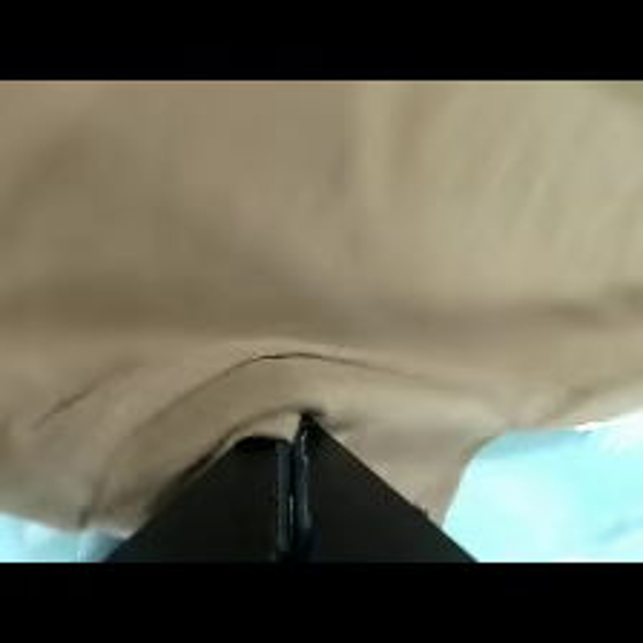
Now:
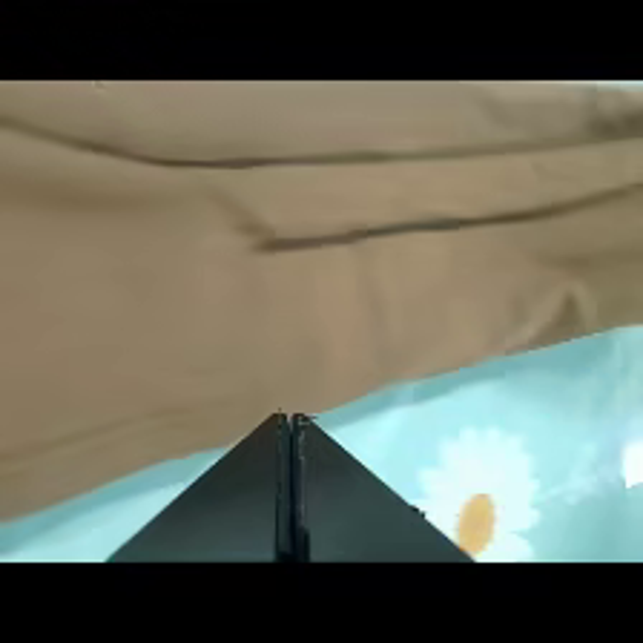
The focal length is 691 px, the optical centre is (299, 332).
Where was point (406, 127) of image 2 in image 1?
out of view
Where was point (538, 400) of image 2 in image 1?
out of view
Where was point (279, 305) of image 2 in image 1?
out of view
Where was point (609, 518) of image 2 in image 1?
out of view
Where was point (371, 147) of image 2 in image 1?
out of view
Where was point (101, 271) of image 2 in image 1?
out of view
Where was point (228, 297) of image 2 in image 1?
out of view
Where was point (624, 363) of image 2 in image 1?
out of view
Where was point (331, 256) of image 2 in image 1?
out of view
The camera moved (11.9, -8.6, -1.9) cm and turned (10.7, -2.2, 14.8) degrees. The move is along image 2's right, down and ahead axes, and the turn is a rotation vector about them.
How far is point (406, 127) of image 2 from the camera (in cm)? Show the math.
Match in image 1: out of view, so can't triangulate
Estimated depth ~ 36.9 cm
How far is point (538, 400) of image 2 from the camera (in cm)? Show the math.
Match in image 1: out of view, so can't triangulate
Estimated depth ~ 45.0 cm
